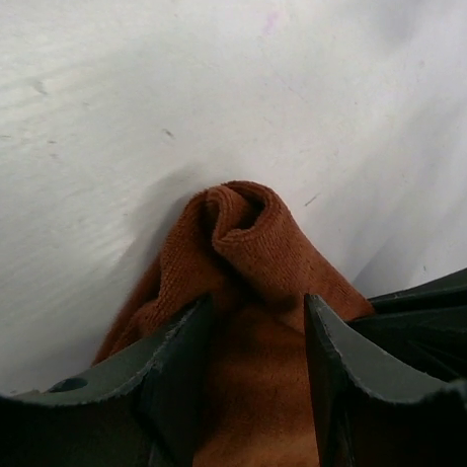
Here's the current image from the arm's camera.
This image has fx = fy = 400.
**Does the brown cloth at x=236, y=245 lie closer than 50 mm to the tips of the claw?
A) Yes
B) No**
A

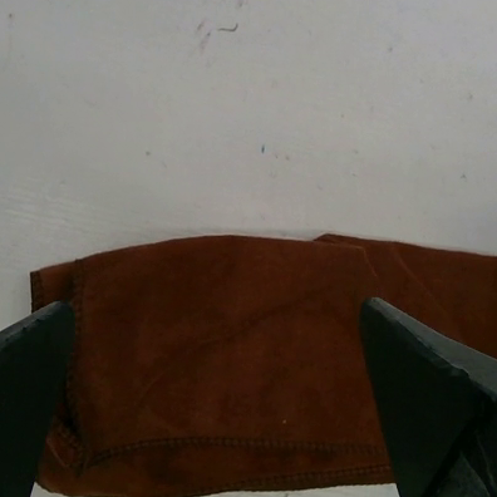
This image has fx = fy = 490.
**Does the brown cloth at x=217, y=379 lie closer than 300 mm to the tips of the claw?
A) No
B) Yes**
B

